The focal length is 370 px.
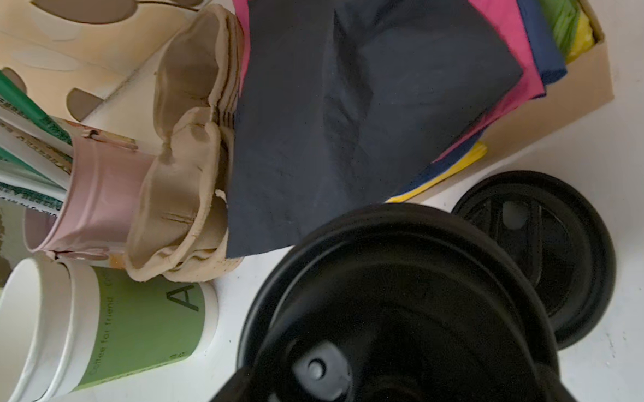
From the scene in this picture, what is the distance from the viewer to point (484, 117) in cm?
14.7

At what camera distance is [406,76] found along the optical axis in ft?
0.588

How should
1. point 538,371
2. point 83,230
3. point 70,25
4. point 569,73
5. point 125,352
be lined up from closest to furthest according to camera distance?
point 538,371 → point 569,73 → point 125,352 → point 83,230 → point 70,25

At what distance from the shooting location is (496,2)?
156 millimetres

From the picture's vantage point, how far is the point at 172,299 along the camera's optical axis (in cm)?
32.8

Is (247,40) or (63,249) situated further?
(63,249)

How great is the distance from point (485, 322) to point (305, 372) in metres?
0.042

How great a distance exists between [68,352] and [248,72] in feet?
0.672

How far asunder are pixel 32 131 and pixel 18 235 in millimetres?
143

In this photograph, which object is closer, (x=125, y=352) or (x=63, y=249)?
(x=125, y=352)

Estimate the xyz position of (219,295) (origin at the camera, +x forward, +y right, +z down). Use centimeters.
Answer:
(36.2, -8.7, 7.9)

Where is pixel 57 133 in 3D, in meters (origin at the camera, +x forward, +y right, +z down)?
(0.323, -0.196, -0.050)

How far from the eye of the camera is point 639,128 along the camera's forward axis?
0.502 ft

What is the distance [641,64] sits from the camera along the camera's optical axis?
0.510 feet

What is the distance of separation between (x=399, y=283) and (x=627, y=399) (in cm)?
14.7

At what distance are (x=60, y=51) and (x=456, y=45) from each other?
2.085ft

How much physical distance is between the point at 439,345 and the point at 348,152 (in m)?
0.123

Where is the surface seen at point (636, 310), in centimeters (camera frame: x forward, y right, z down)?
(14.6, 14.3, 4.8)

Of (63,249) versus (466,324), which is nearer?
(466,324)

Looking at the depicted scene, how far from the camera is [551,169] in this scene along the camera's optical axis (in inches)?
7.00

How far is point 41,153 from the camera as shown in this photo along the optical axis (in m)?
0.297

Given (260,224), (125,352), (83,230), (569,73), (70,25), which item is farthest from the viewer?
(70,25)

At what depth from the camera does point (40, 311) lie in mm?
263
